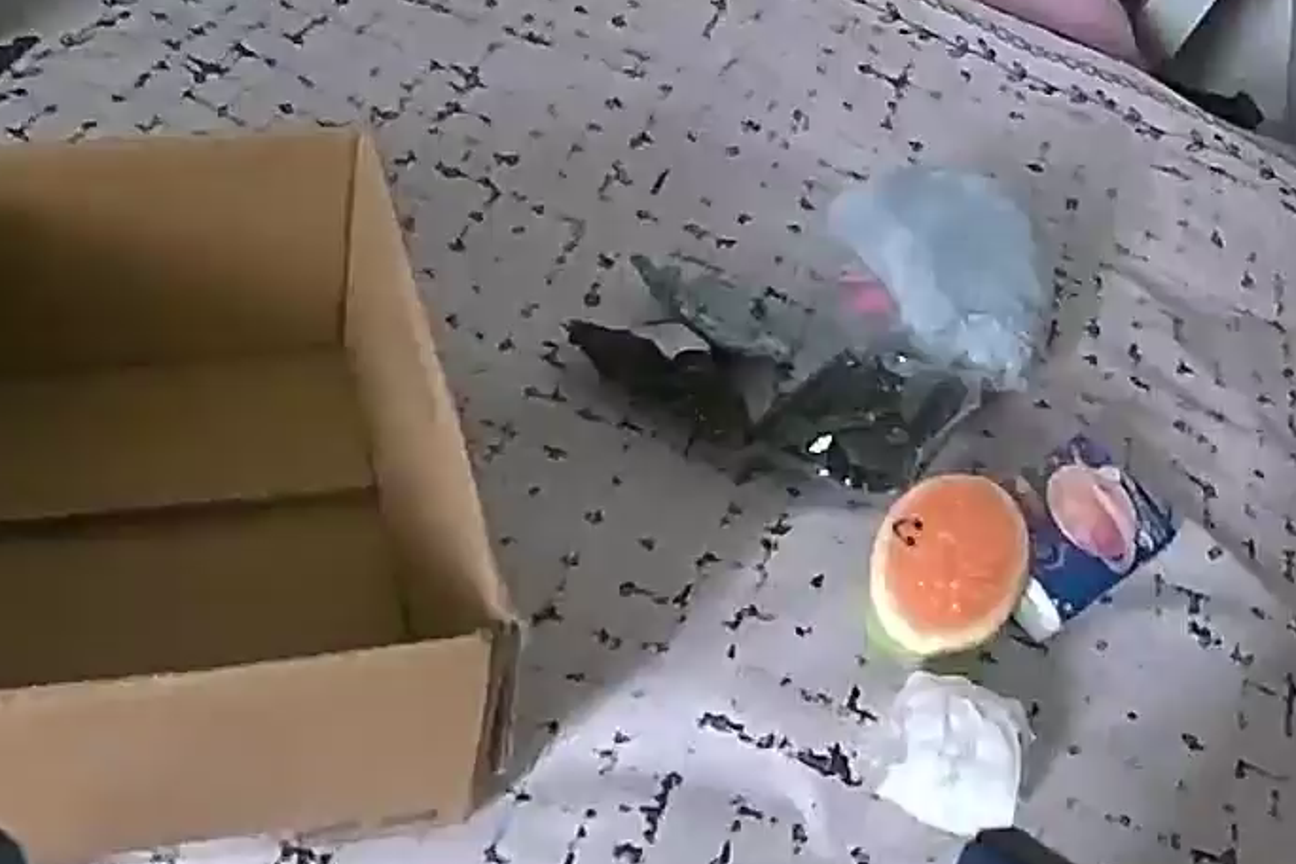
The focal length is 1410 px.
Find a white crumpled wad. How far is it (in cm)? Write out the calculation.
Location: (952, 749)
Opposite edges: (937, 829), (966, 678)
Apparent size = sqrt((966 - 937)^2 + (829 - 678)^2) = 154 px
True size ≈ 4.5 cm
Distance = focal length * true size / apparent size = 1410 * 4.5 / 154 = 41.2 cm
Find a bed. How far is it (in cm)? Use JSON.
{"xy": [705, 95], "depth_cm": 64.0}
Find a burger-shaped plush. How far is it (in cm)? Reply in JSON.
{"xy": [948, 563], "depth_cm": 41.9}
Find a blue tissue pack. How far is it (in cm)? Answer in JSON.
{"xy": [1099, 531], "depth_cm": 45.3}
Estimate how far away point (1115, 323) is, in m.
0.570
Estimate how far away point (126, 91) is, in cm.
57.3
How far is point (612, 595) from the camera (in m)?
0.450
